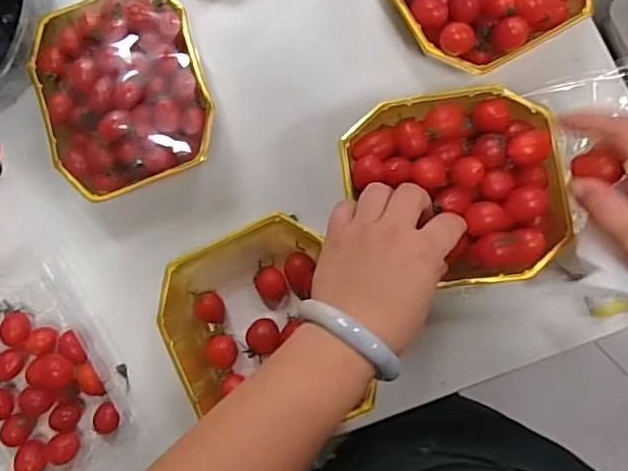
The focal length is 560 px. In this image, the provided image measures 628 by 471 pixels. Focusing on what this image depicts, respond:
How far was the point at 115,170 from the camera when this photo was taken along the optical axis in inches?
16.20

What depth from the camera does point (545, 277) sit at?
0.464 m

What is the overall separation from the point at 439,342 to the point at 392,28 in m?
0.261

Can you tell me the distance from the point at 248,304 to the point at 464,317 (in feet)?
0.563

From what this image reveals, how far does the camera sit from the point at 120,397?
1.477ft

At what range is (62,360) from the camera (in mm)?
423

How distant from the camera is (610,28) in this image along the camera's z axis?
466mm

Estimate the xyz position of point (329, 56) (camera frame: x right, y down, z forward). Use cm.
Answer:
(1.2, -15.3, 46.8)

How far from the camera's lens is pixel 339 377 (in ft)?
1.067

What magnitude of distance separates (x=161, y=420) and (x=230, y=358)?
81 mm

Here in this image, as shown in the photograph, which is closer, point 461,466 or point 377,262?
point 377,262

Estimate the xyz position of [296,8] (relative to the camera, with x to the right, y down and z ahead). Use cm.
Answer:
(-1.6, -19.6, 46.6)

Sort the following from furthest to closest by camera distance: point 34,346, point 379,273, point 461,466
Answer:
point 34,346, point 461,466, point 379,273

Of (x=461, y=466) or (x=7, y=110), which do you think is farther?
(x=7, y=110)

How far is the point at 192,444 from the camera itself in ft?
1.005

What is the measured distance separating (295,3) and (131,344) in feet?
1.058

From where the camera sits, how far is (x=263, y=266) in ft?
1.454

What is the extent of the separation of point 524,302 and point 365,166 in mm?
173

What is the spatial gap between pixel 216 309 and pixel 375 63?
24.4 centimetres

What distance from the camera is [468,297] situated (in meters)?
0.459

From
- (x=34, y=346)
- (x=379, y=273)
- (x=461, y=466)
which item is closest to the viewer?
(x=379, y=273)

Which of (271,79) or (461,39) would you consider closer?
(461,39)

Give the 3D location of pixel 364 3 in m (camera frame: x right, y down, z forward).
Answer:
(0.041, -0.198, 0.465)
